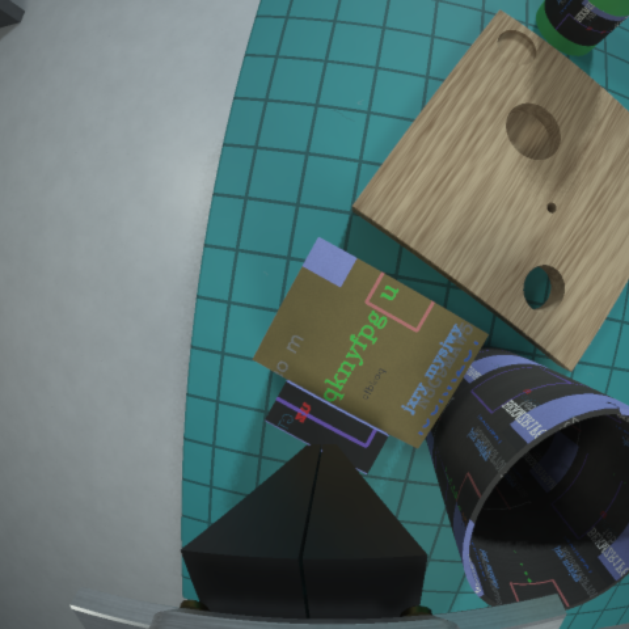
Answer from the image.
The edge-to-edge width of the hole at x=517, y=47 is 2.4cm.
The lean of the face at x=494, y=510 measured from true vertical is 2 degrees.
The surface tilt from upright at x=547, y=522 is 2 degrees.
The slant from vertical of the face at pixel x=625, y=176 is 90 degrees.
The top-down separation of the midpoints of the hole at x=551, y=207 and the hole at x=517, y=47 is 9.5cm.
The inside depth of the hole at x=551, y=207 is 0.9cm.
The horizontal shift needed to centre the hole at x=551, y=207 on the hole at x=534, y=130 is 4.3cm.
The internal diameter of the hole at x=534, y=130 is 3.3cm.
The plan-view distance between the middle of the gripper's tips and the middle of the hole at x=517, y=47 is 20.9cm.
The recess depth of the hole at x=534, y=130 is 1.5cm.
